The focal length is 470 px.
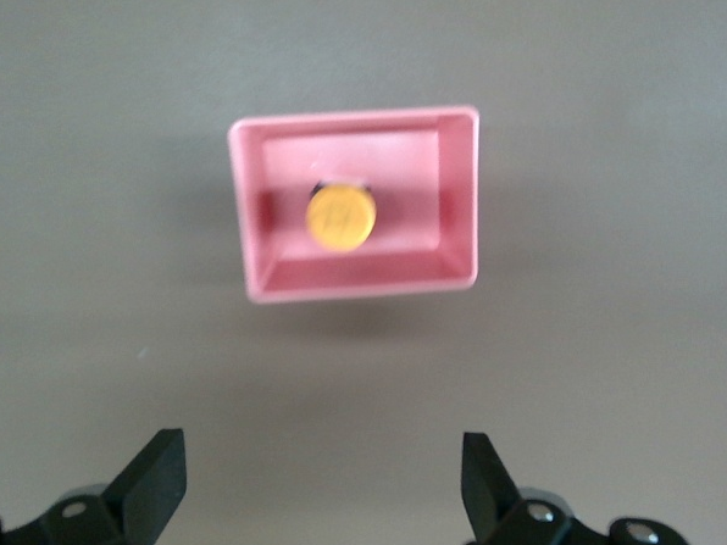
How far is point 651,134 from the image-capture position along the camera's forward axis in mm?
358

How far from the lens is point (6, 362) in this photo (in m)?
0.367

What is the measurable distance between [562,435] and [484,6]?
35.7 cm

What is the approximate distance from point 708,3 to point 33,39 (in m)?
0.468

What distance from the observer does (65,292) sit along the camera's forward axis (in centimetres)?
35.6

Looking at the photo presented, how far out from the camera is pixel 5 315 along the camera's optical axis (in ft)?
1.172

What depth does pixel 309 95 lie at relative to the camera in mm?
333

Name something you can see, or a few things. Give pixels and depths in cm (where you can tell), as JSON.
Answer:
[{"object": "yellow button", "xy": [339, 216], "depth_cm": 27.5}, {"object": "bin", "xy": [356, 115]}]

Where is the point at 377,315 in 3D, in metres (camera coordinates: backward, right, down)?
(-0.380, 0.011, 0.034)

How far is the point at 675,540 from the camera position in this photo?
9.5 cm

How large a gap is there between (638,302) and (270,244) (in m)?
0.305

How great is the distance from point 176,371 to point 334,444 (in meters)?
0.147

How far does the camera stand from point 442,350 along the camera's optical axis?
15.43 inches

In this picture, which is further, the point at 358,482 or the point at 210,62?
the point at 358,482

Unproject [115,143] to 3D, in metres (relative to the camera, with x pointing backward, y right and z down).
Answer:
(-0.331, -0.176, -0.092)

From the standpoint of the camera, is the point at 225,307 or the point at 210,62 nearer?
the point at 210,62

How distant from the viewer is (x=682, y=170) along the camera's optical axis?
36.7 centimetres

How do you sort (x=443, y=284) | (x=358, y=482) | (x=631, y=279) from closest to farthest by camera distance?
(x=443, y=284) < (x=631, y=279) < (x=358, y=482)
